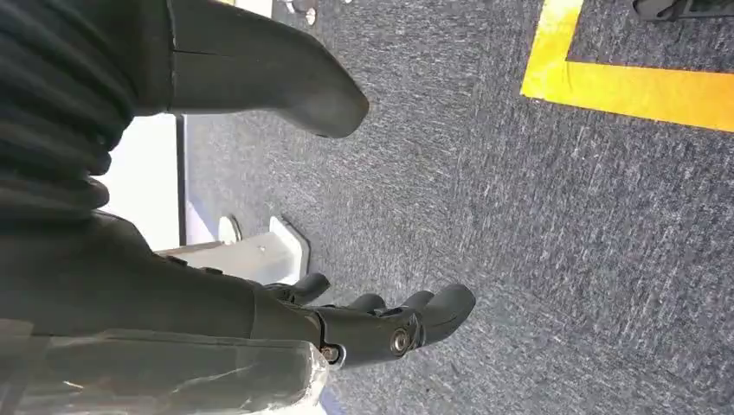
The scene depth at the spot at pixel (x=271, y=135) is one thousand three hundred forty-six millimetres.
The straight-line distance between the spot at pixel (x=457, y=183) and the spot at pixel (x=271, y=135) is eight hundred fifty-seven millimetres.
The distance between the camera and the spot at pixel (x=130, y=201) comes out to two thousand four hundred seventy-two millimetres.
